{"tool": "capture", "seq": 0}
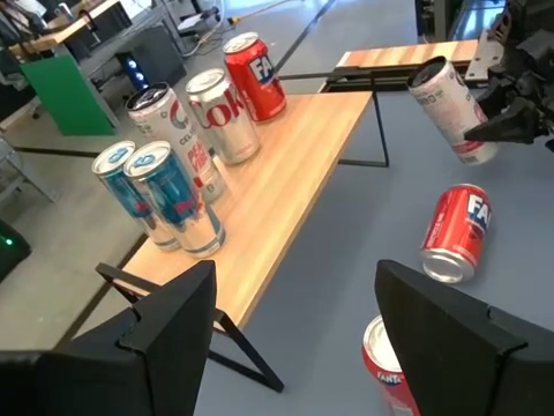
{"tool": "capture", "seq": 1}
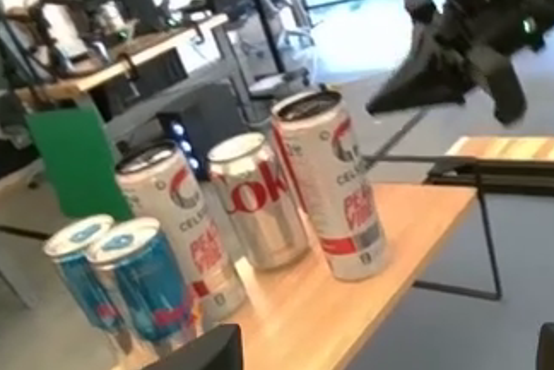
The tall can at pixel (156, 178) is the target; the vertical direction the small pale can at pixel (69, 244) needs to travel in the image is up.
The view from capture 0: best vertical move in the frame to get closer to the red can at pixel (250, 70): up
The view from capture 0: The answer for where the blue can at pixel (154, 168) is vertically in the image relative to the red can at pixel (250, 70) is down.
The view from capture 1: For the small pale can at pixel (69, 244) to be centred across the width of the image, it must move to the right.
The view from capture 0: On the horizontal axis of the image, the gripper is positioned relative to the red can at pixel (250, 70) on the right.
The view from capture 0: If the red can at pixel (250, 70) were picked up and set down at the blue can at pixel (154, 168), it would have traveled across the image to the left.
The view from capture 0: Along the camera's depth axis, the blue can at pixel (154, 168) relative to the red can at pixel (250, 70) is closer.
